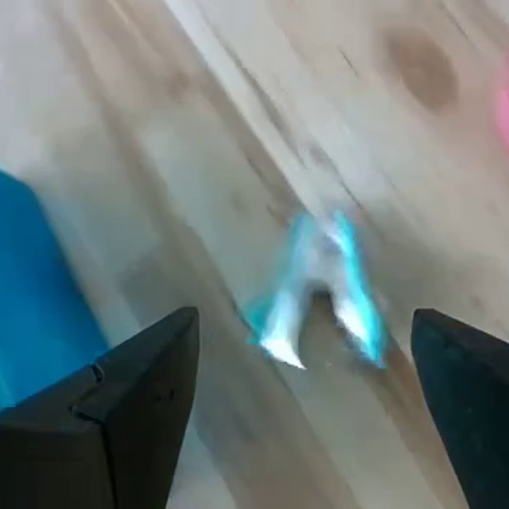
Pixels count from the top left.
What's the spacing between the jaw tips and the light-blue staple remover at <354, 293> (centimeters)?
It's 4.8 centimeters.
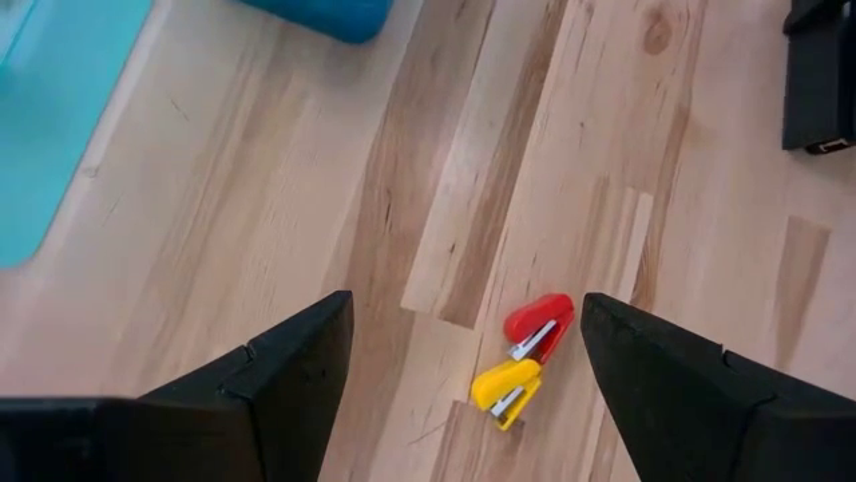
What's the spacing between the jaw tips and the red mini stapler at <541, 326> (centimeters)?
It's 14.2 centimeters.
